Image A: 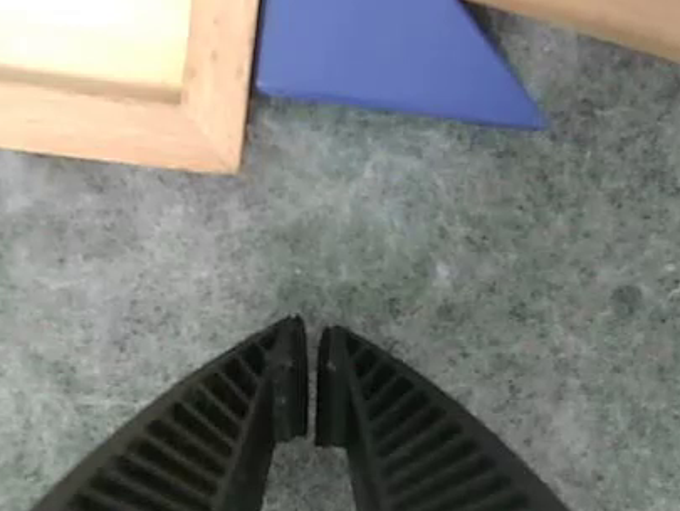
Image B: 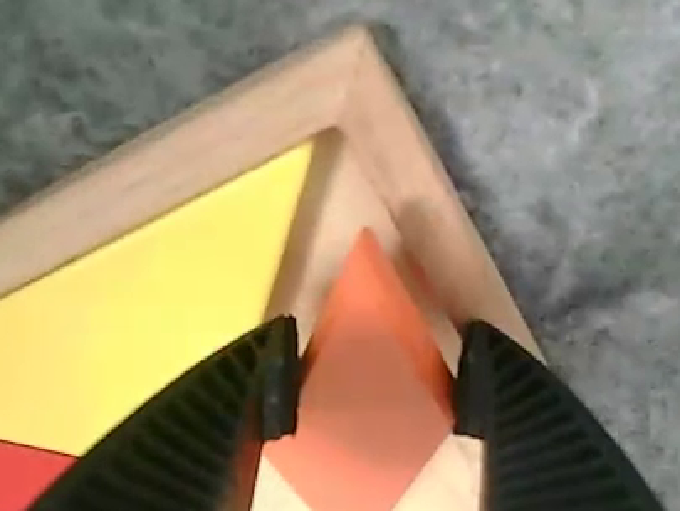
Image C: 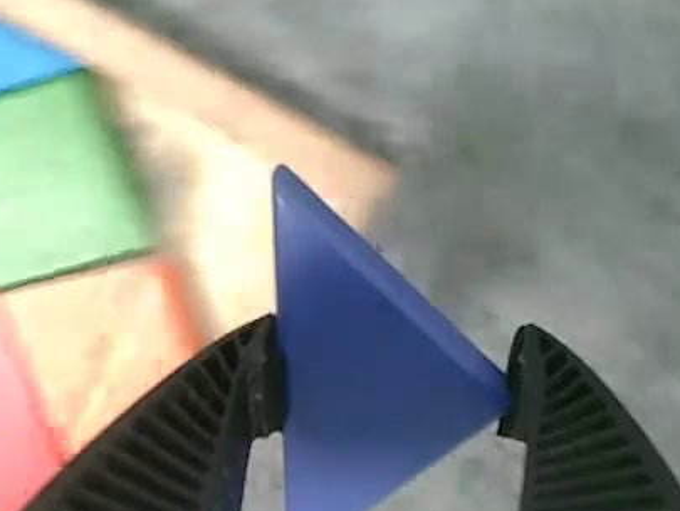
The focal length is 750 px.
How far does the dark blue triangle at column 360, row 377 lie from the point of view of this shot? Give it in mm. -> 121 millimetres.
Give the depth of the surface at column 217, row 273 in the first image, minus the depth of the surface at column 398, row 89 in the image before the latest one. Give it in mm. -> 22 millimetres.
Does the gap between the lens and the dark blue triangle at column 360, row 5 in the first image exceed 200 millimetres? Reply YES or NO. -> NO.
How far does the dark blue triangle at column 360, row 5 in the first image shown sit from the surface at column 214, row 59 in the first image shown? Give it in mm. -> 25 millimetres.
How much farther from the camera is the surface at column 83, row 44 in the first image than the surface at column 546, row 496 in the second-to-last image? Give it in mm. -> 30 millimetres.
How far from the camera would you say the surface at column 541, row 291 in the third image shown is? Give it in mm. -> 164 millimetres.
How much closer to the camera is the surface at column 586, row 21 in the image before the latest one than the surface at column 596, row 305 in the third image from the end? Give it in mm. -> 36 millimetres.
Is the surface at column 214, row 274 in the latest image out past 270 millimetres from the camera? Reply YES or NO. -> NO.
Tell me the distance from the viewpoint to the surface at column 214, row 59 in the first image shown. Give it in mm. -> 115 millimetres.
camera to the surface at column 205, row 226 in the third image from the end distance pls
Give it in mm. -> 127 millimetres.
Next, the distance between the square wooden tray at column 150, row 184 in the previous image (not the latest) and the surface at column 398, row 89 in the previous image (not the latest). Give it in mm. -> 40 millimetres.
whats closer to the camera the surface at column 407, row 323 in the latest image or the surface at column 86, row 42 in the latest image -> The surface at column 407, row 323 in the latest image.
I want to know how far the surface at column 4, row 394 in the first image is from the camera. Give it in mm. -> 128 millimetres.
